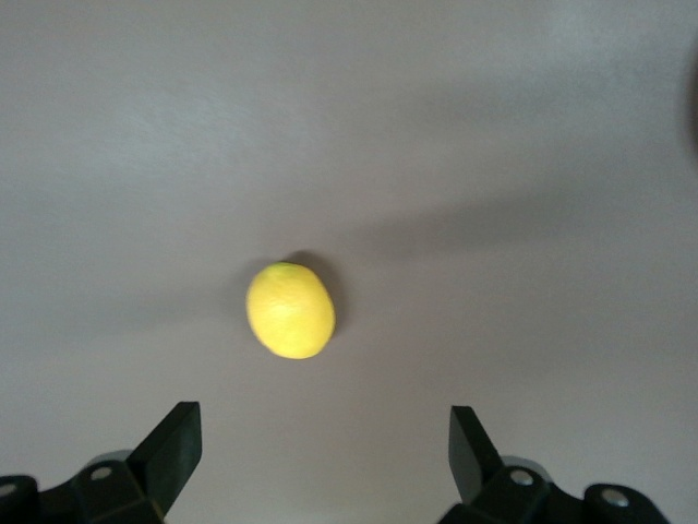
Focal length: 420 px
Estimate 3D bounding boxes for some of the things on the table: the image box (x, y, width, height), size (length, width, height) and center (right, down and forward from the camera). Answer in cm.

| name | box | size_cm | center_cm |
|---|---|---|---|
| yellow lemon | [246, 262, 89, 97] | [7.6, 6.9, 5.8] | [-4.7, 3.5, 36.1] |

